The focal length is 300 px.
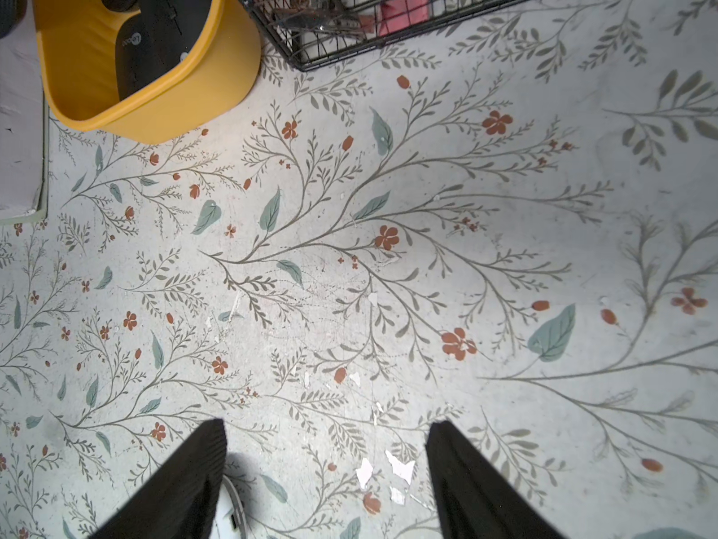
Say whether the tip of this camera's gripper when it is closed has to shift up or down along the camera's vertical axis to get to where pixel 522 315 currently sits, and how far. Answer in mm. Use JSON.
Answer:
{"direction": "up", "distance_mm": 24}

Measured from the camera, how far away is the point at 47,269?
0.29m

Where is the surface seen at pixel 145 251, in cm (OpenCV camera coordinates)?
(-19.8, -1.5, 25.9)

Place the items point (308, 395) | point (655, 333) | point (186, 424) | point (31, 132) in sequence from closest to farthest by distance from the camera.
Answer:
point (655, 333)
point (308, 395)
point (186, 424)
point (31, 132)

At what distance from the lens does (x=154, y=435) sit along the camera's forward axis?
0.25 meters

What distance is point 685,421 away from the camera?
17.3 centimetres

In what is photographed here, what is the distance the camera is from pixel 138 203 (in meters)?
0.26

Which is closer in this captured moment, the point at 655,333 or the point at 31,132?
the point at 655,333

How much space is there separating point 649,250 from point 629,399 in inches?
2.93

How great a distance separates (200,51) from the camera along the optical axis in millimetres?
170

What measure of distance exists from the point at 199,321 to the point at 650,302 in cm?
29.7

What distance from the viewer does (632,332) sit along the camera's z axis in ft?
0.58

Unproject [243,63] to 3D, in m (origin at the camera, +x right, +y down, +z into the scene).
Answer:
(-0.084, -0.139, 0.209)

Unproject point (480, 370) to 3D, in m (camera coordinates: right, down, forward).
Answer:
(0.073, 0.057, 0.195)

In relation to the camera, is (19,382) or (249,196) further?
(19,382)

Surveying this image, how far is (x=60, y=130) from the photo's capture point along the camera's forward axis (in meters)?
0.29

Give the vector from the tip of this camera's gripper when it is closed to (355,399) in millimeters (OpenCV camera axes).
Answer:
(6, 35, 117)

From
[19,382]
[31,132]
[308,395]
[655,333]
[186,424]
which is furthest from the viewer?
[19,382]

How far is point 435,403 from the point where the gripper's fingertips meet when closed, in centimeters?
12.3

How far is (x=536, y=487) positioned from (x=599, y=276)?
0.386ft

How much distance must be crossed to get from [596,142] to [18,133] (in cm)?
48.8

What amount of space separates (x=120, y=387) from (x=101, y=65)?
271 millimetres

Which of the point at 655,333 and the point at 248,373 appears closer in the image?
the point at 655,333

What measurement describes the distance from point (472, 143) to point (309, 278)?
136mm

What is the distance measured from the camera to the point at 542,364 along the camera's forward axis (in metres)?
0.19

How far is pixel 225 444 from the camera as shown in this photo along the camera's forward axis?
0.317ft

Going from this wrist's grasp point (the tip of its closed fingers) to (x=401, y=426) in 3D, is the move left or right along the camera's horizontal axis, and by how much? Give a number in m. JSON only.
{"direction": "right", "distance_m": 0.036}
